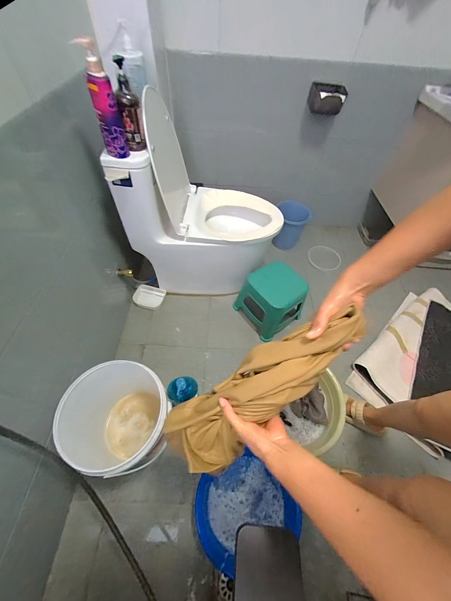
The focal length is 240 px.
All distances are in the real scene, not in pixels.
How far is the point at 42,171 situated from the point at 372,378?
151.1 centimetres

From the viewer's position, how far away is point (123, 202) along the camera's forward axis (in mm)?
811

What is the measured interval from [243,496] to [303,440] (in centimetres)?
28.4

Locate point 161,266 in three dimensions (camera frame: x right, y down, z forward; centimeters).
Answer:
(-29.7, -15.8, 110.4)

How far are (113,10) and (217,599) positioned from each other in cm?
185.6

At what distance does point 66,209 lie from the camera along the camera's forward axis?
88.1 centimetres

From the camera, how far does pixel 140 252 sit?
101.9 centimetres

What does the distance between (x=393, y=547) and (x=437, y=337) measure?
4.304 ft

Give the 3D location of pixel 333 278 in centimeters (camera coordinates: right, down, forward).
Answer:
(65.6, -13.3, 143.3)

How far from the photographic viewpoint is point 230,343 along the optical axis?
1.156m

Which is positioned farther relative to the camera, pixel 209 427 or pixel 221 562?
pixel 221 562

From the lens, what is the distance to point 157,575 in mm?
710

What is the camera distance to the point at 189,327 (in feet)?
3.927

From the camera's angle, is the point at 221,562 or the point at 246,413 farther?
the point at 221,562

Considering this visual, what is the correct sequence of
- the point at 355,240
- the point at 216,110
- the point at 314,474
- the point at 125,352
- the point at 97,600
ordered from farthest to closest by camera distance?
1. the point at 355,240
2. the point at 216,110
3. the point at 125,352
4. the point at 97,600
5. the point at 314,474

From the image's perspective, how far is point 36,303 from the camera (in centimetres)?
106.0

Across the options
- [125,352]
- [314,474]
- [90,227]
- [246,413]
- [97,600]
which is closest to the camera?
[314,474]

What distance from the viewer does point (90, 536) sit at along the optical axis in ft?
2.430

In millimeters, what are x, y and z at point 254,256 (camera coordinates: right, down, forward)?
(136, -209, 1119)

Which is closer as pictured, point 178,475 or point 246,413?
point 246,413

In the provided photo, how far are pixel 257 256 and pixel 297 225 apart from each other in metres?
0.408

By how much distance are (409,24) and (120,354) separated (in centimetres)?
172.0

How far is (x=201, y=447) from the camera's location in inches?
16.77
